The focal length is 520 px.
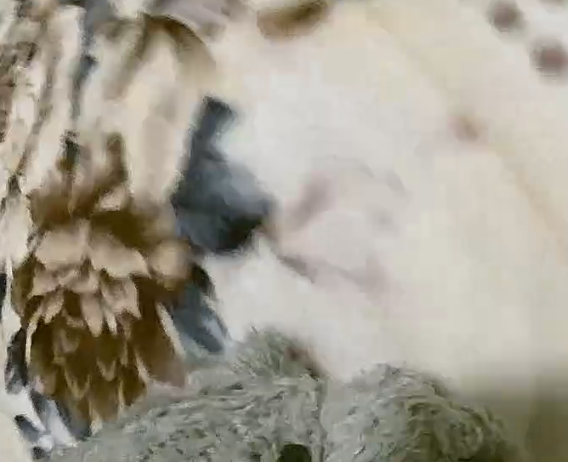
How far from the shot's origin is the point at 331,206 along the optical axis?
167mm

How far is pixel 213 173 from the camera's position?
198mm

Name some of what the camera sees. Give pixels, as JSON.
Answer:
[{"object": "grey pants", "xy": [396, 429]}]

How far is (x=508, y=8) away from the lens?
0.454 feet

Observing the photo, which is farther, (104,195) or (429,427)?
(104,195)

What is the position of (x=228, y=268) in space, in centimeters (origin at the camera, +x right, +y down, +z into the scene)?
(-2.0, 1.3, 18.9)

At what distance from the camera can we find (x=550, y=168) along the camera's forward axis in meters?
0.128

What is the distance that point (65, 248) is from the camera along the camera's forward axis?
26.1 centimetres

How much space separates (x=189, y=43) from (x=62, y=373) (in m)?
0.175

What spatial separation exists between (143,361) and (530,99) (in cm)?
17.8

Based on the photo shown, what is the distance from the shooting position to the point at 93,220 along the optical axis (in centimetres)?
24.6

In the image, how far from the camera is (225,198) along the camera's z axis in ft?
0.635

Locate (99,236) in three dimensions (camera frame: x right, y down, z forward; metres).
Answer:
(-0.089, 0.000, 0.241)

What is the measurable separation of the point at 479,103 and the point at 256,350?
0.352ft

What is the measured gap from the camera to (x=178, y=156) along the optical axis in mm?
212

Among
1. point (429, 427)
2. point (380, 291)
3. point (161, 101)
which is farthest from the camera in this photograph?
point (161, 101)

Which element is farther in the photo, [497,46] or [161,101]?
[161,101]

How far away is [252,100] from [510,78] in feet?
0.305
